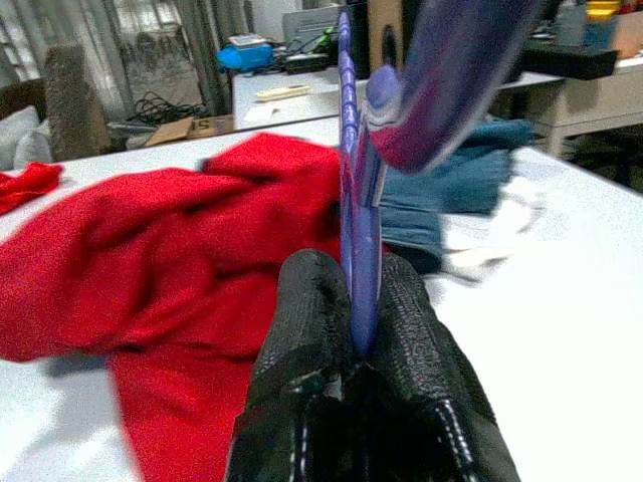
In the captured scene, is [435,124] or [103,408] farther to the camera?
[103,408]

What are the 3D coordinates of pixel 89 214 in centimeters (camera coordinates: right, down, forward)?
(-13.5, -1.4, 24.2)

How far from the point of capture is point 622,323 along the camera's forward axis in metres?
0.268

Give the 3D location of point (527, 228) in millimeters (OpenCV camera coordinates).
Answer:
(188, -9, 373)

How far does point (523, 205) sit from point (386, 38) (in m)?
0.639

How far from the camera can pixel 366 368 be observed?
6.6 centimetres

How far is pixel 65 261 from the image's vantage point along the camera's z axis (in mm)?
233

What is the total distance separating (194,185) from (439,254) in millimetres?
172

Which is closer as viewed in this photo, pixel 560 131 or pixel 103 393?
pixel 103 393

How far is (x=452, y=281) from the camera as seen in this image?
1.046ft

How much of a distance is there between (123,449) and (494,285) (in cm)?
26.6

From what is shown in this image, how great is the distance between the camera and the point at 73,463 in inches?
8.85

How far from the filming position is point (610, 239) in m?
0.348

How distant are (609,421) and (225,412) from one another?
19.7 centimetres

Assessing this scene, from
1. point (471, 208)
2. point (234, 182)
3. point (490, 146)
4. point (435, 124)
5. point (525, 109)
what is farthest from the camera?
point (525, 109)

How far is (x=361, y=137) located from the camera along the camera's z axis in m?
0.064

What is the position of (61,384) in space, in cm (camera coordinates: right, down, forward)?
(-17.1, 9.6, 27.4)

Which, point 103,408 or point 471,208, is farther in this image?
point 471,208

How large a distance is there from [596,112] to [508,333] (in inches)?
34.83

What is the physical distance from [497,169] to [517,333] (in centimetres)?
15.2

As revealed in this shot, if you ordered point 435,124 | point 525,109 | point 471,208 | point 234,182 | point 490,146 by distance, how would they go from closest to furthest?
1. point 435,124
2. point 234,182
3. point 471,208
4. point 490,146
5. point 525,109

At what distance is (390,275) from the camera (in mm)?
77

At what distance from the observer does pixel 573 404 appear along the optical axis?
0.222m
